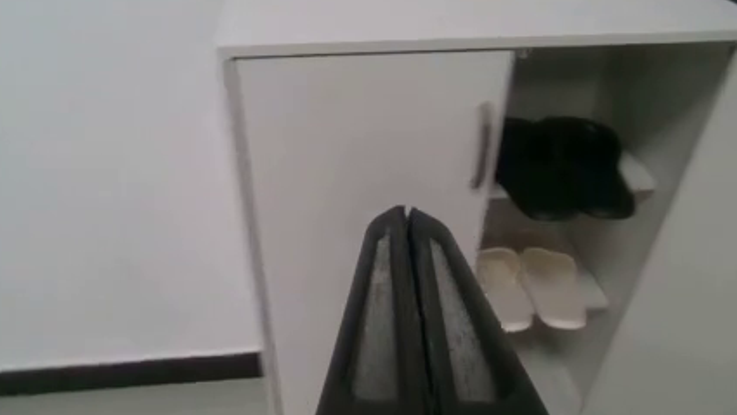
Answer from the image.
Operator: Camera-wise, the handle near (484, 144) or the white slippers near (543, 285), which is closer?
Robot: The handle
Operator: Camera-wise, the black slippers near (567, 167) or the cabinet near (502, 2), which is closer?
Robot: The cabinet
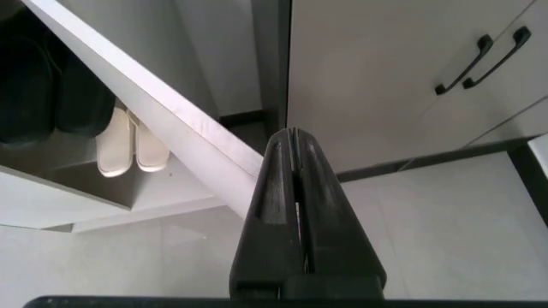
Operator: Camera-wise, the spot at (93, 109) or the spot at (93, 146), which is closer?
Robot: The spot at (93, 109)
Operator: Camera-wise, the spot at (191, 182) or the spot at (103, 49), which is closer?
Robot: The spot at (103, 49)
